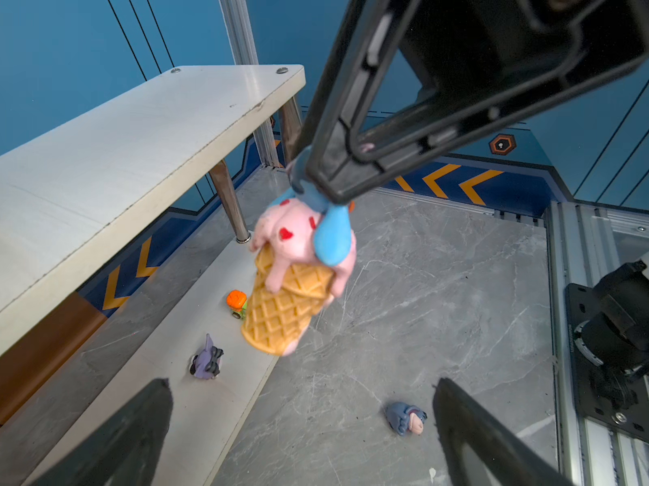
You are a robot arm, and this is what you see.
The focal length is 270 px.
If I want the fingers aimed exactly at the waffle cone located at (280, 312), how do I shift them without going forward?
Left 0.3 inches, up 1.0 inches
How much farther forward along the tool axis is the waffle cone located at (280, 312) than the fingertips?
0.4 inches
How far away from the viewer does the purple horned toy located at (204, 363) sit?
13.6 inches
My fingers vs the purple horned toy located at (204, 363): how far apart, left to right?
Left 4.9 inches
